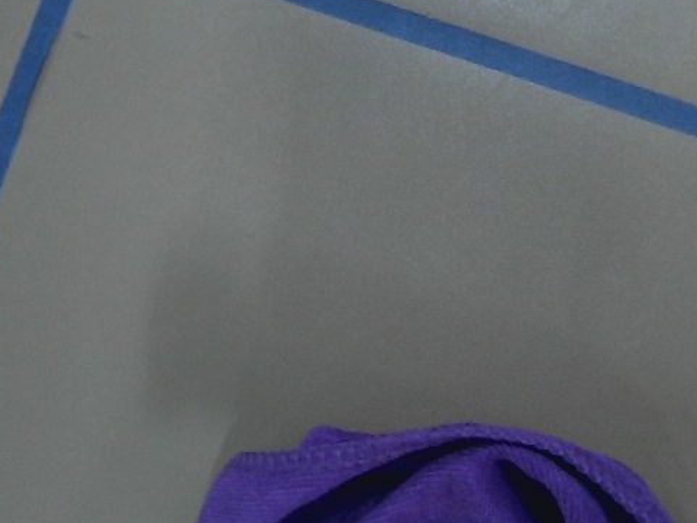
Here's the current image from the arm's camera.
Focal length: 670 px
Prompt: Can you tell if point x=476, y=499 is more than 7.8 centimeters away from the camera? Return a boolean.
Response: true

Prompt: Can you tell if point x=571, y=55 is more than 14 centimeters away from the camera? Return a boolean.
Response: true

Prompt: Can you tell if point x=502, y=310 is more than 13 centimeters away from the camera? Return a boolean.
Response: true

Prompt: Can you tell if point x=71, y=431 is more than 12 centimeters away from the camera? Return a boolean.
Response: true

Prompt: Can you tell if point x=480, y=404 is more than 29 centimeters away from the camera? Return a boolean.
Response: false

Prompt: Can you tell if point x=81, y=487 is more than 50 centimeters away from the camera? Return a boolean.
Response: false

